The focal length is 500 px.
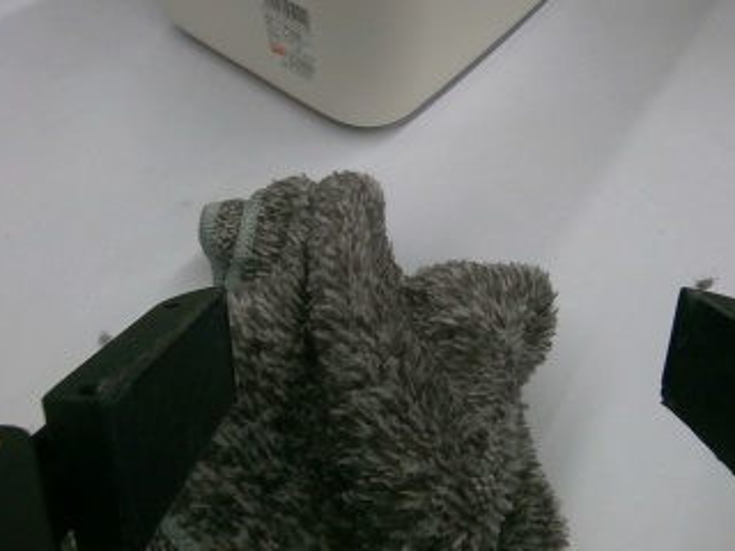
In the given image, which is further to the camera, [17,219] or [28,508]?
[17,219]

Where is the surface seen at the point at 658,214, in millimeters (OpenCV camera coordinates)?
(140, -29, 229)

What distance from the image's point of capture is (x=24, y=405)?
0.593 ft

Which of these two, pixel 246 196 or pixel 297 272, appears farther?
pixel 246 196

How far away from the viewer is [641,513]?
16.2cm

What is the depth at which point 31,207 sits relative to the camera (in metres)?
0.226

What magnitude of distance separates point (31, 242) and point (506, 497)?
213mm

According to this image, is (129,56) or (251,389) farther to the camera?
(129,56)

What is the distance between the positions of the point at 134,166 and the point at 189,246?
5.6 centimetres

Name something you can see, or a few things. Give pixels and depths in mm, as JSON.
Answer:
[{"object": "sock", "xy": [377, 389], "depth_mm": 109}]

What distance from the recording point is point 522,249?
21.8 centimetres

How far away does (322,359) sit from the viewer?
0.393 feet

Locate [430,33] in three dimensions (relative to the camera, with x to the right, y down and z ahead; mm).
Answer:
(28, -105, 214)

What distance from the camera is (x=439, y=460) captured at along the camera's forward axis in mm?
103

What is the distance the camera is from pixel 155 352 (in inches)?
2.83

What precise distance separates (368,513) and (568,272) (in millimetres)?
148

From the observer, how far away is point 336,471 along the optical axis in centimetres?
11.3

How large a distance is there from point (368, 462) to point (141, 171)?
0.625 ft
